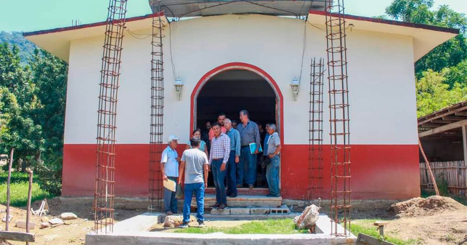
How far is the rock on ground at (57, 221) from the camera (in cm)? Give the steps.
Edges: (48, 222), (63, 220)
Real size ≈ 29.4 cm
Apparent size = √((63 - 48)² + (222 - 220)²) = 15 px
Focal length ≈ 400 px
Distance = focal length × real size / apparent size = 400 × 29.4 / 15 = 784.0 cm
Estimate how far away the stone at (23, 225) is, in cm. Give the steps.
Edges: (15, 223), (35, 225)
Real size ≈ 38.1 cm
Apparent size = √((35 - 15)² + (225 - 223)²) = 20 px
Distance = focal length × real size / apparent size = 400 × 38.1 / 20 = 762.0 cm
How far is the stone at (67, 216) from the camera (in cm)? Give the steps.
Edges: (59, 216), (76, 215)
Real size ≈ 37.2 cm
Apparent size = √((76 - 59)² + (216 - 215)²) = 17 px
Distance = focal length × real size / apparent size = 400 × 37.2 / 17 = 875.3 cm
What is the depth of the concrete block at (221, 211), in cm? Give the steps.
Edges: (210, 211), (230, 211)
Real size ≈ 40.3 cm
Apparent size = 230 - 210 = 20 px
Distance = focal length × real size / apparent size = 400 × 40.3 / 20 = 806.0 cm
